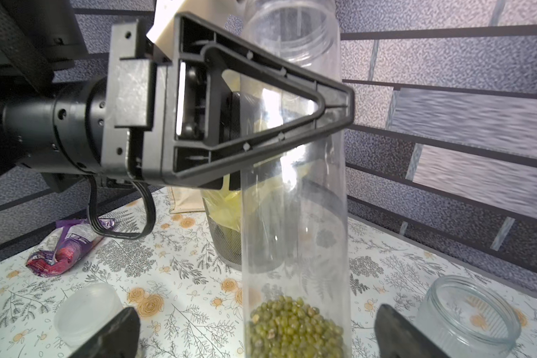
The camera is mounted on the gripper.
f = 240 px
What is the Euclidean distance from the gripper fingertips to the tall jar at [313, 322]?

around 2.9 centimeters

